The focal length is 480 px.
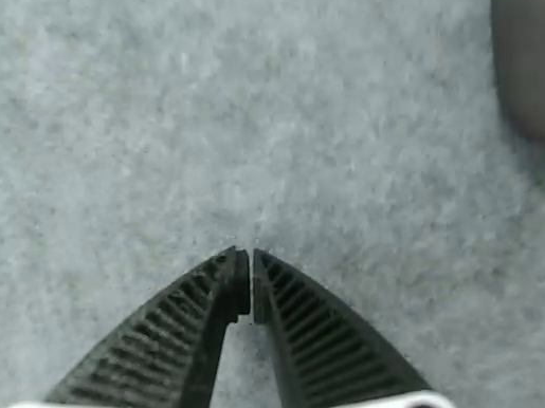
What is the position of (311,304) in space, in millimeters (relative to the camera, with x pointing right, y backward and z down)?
(9, -108, 23)

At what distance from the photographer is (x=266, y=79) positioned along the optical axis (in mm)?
131

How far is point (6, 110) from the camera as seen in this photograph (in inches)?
5.16

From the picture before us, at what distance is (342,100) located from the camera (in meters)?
0.131

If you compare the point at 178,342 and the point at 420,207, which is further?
the point at 420,207

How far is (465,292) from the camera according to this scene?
5.12 inches

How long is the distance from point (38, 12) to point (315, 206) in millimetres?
92

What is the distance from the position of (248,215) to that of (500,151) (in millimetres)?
71

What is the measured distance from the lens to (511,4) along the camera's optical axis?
119 mm

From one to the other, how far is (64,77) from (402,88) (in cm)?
9.2

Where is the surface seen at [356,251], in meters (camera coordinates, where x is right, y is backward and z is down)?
(0.023, -0.130, 0.013)

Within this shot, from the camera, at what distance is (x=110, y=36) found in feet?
0.432

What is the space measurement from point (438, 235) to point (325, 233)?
3.1 centimetres

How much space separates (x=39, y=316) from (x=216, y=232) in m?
0.052

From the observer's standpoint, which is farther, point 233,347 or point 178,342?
point 233,347

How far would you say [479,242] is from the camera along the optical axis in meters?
0.130

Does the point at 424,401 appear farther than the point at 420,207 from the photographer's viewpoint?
No

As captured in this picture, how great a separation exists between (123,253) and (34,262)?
0.078 ft

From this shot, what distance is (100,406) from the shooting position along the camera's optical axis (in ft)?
0.261

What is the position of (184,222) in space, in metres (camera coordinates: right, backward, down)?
(-0.024, -0.130, 0.005)

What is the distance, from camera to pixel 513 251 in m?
0.130
